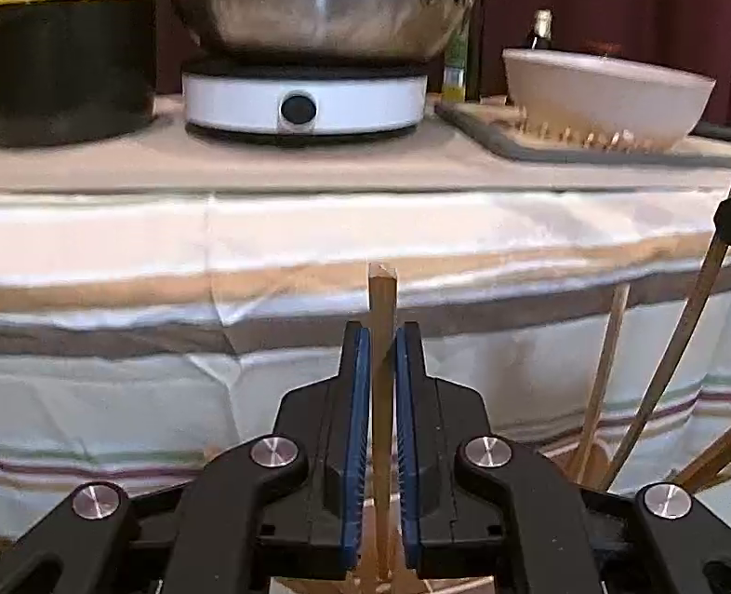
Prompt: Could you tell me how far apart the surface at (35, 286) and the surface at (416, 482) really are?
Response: The Euclidean distance from the surface at (35, 286) to the surface at (416, 482) measures 0.379 m.

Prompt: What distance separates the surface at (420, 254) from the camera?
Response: The distance from the camera to the surface at (420, 254) comes out to 0.413 m.

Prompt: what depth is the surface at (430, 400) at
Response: The distance from the camera to the surface at (430, 400) comes out to 0.100 m.

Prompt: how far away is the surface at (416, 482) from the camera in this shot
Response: The scene depth at the surface at (416, 482) is 0.082 m.

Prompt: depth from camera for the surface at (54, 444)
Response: The depth of the surface at (54, 444) is 0.429 m.

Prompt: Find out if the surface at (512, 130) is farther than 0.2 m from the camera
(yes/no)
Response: Yes

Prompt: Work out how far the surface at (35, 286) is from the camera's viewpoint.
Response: Measured from the camera, the surface at (35, 286) is 0.368 m away.

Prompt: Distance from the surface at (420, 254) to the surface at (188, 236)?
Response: Going straight from the surface at (188, 236) to the surface at (420, 254) covers 0.170 m.

